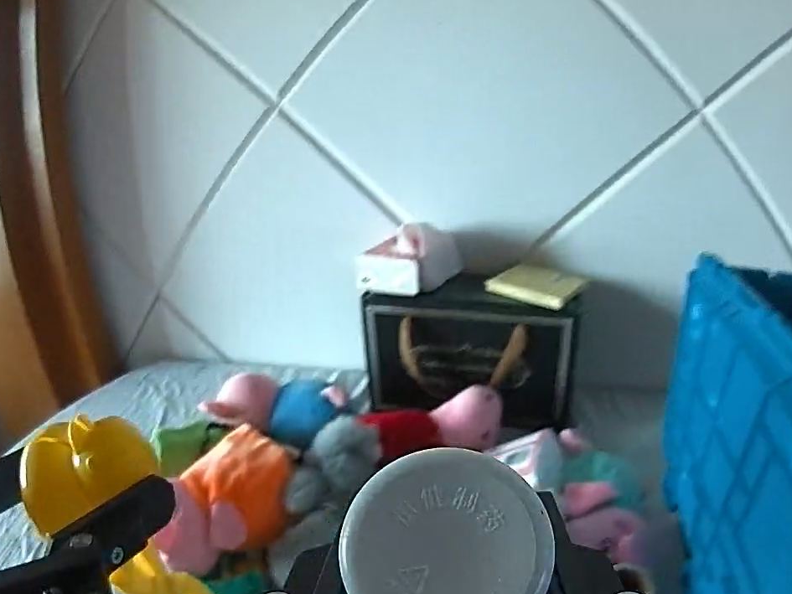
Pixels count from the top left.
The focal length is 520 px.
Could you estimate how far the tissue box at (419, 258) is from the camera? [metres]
0.620m.
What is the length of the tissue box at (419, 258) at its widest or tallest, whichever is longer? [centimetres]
13.6cm.
